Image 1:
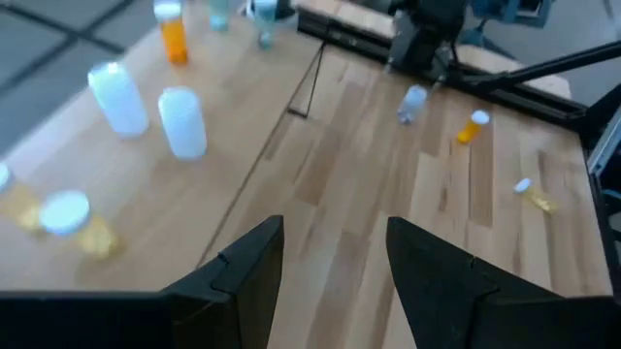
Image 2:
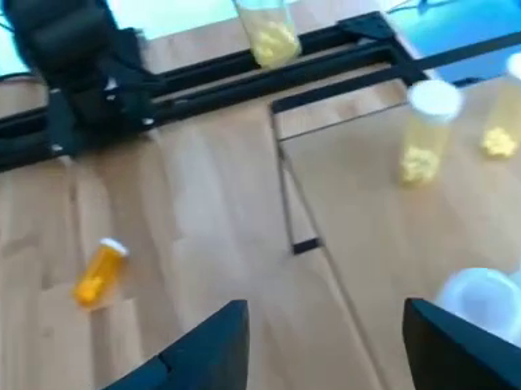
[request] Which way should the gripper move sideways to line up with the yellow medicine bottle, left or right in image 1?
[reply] left
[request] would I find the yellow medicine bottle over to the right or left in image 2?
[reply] left
